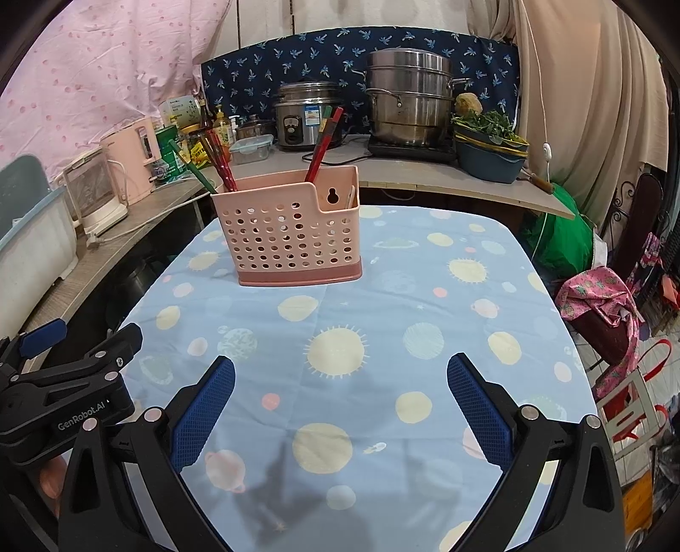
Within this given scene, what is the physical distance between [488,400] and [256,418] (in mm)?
226

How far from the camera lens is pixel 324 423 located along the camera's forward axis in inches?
8.76

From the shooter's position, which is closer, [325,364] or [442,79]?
[325,364]

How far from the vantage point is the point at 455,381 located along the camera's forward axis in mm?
93

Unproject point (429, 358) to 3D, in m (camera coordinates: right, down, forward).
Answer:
(0.094, 0.079, 0.266)

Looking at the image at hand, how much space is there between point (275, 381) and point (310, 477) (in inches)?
4.26

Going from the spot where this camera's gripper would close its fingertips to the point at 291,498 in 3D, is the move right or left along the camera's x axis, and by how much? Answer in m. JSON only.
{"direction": "left", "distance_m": 0.044}

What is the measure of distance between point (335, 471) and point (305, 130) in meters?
0.919

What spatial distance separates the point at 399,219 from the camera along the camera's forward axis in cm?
50.4

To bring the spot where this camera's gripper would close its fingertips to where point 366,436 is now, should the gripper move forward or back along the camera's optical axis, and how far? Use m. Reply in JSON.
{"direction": "forward", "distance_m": 0.081}

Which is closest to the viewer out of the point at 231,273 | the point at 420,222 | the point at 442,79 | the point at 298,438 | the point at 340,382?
the point at 298,438

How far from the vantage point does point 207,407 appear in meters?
0.075

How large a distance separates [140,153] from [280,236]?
659 mm

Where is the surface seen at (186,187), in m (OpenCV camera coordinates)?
(-0.426, -0.268, 0.596)

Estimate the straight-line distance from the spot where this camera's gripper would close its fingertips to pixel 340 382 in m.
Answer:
0.140

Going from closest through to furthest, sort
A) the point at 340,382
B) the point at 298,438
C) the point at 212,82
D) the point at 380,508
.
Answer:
the point at 380,508, the point at 298,438, the point at 340,382, the point at 212,82

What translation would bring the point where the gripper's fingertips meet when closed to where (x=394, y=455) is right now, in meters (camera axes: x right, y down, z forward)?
(0.045, 0.113, 0.064)

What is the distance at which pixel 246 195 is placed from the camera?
0.935 feet

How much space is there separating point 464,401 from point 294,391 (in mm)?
201

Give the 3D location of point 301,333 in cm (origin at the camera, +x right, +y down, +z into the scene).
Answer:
(-4.8, 5.7, 30.6)

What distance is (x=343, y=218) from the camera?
0.314 m

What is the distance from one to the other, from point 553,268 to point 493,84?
76.0 centimetres

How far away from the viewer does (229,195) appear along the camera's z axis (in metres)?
0.286

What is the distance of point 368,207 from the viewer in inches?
21.72

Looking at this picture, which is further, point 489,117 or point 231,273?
point 489,117

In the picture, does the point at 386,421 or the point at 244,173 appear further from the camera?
the point at 244,173

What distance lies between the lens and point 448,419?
211 mm
